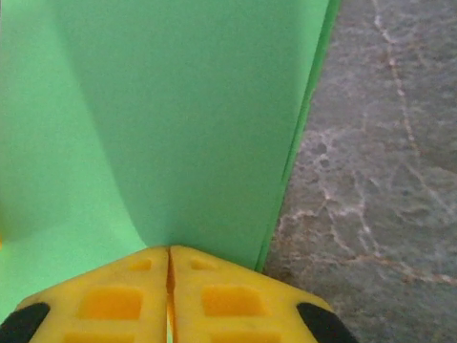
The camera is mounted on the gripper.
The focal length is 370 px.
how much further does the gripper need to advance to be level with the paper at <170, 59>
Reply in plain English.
To be level with the paper at <170, 59>, the gripper must still advance 1.4 cm.
